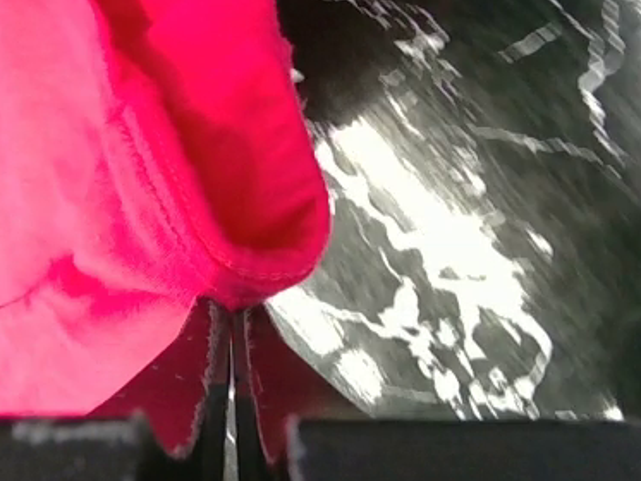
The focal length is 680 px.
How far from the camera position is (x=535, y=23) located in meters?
0.19

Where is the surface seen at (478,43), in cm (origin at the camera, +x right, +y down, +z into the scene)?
(4.4, -5.5, 19.3)

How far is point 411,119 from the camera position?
0.688 feet

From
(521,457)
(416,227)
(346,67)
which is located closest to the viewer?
(521,457)

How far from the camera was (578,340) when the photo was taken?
0.23m

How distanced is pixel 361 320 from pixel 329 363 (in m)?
0.03

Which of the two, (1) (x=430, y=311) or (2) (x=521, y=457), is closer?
(2) (x=521, y=457)

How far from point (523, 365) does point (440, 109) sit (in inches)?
3.86

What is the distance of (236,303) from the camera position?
5.13 inches

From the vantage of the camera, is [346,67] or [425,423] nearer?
[425,423]

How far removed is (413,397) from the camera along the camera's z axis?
268 mm

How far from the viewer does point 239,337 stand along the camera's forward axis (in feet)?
0.37

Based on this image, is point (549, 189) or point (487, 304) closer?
point (549, 189)

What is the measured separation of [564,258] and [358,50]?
0.299ft

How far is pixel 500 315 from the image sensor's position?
0.778 feet

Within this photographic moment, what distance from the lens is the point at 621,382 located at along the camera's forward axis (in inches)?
9.36

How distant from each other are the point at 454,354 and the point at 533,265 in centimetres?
4.8

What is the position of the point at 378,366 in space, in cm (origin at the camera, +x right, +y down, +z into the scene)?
(2.2, 4.8, 26.5)

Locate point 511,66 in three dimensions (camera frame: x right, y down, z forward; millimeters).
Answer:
(53, -49, 193)

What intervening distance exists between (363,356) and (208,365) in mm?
172

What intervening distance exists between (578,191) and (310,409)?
151 mm

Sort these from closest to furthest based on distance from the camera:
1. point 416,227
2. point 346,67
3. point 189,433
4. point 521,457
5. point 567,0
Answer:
point 521,457
point 189,433
point 567,0
point 346,67
point 416,227

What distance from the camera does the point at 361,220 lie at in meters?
0.23
